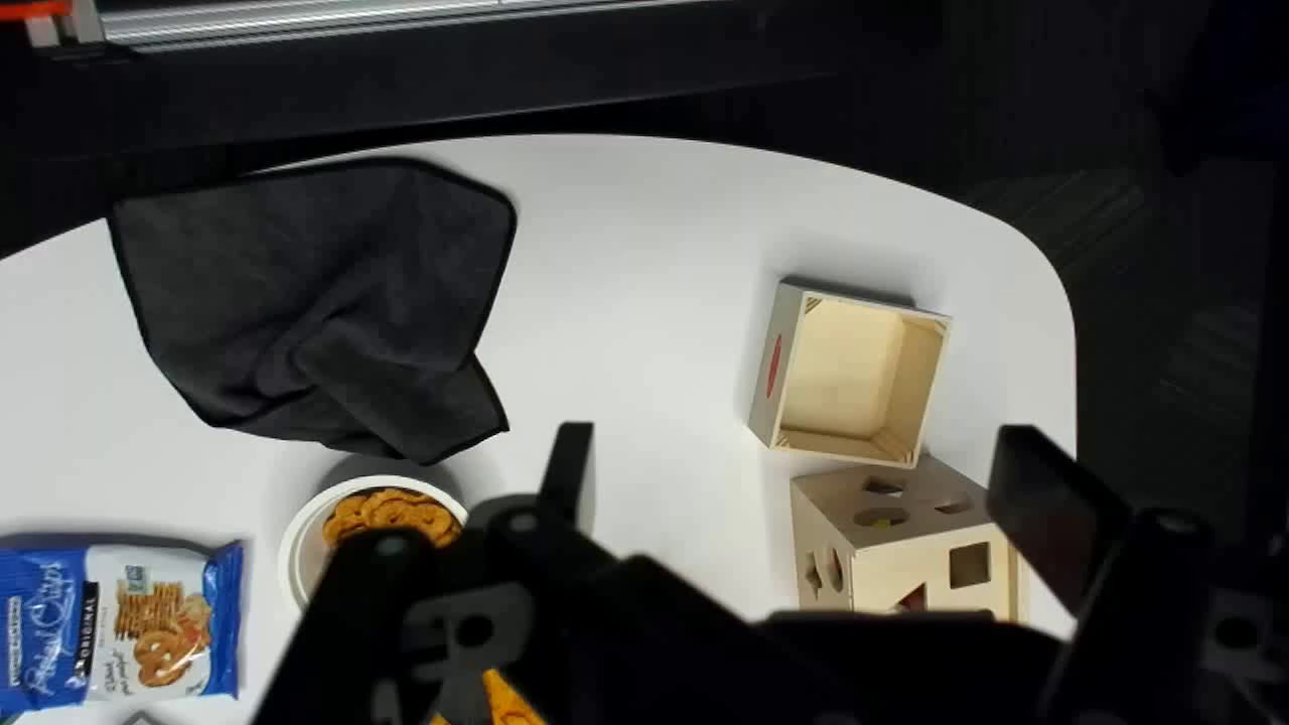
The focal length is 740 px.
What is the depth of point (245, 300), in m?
0.56
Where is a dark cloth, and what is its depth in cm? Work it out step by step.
Location: (310, 273)
Edge pixels: (132, 300), (487, 314)
Size in the image = √((487 − 132)² + (314 − 300)²) = 355 px
Actual size ≈ 26.0 cm
Distance from the camera = focal length × actual size / size in the image = 740 × 26.0 / 355 = 54.2 cm
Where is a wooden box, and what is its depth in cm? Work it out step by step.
Location: (852, 348)
Edge pixels: (761, 362), (929, 396)
Size in the image = √((929 − 761)² + (396 − 362)²) = 171 px
Actual size ≈ 14.3 cm
Distance from the camera = focal length × actual size / size in the image = 740 × 14.3 / 171 = 61.9 cm
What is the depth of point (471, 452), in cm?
62.1
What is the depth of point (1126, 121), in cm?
144.0
